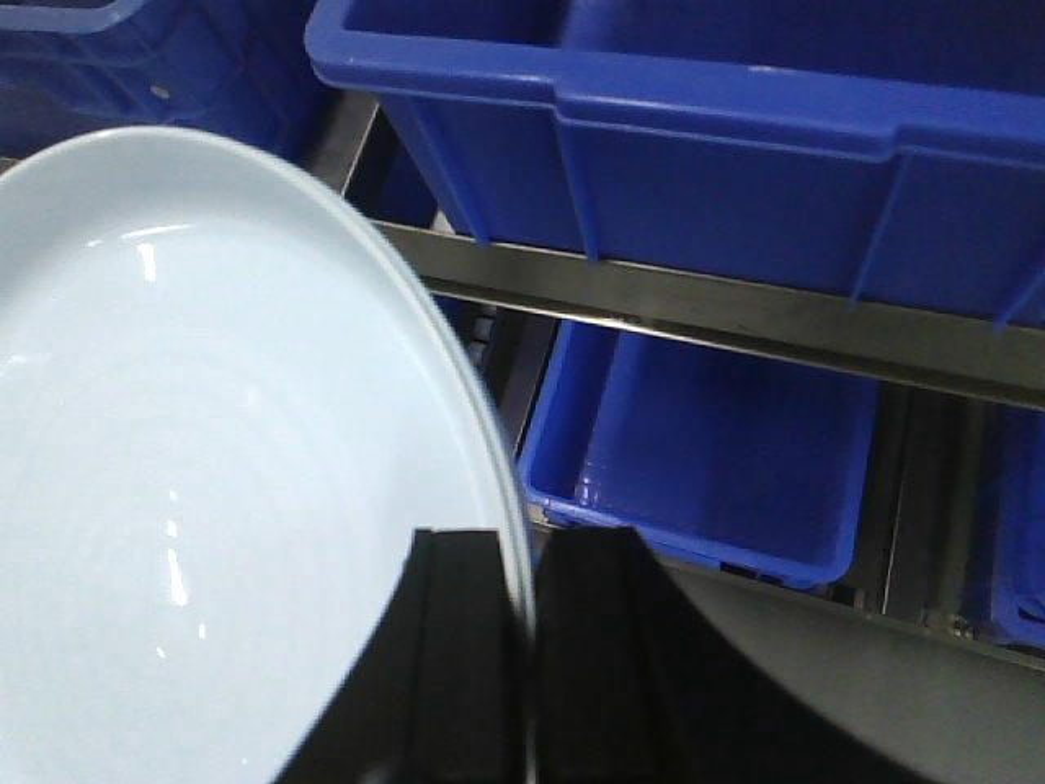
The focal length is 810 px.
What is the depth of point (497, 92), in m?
0.33
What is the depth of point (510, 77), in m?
0.32
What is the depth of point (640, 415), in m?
1.03
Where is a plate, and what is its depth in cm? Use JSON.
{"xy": [240, 399], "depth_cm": 15.9}
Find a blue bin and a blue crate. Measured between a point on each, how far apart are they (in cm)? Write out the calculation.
Blue bin: at (730, 456), depth ≈ 96.8 cm
Blue crate: at (825, 146), depth ≈ 28.9 cm
Gap across the image ≈ 23.4 cm
Depth gap = 96.8 - 28.9 = 67.9 cm
Total distance = sqrt(gap across the image^2 + depth gap^2) = sqrt(23.4^2 + 67.9^2) = 71.8 cm
